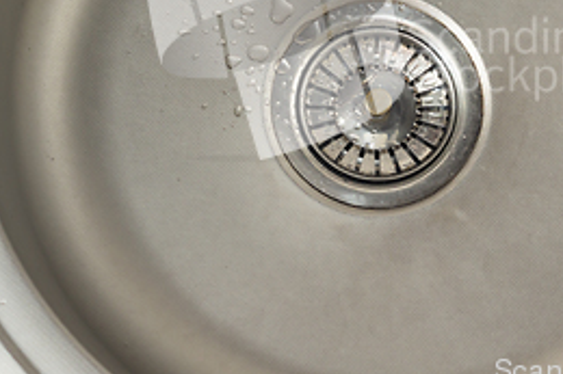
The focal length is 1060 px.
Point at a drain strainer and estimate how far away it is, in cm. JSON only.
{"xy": [377, 100], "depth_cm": 53.5}
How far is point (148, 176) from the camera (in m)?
0.519
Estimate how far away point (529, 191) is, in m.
0.523
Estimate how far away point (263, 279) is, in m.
0.510
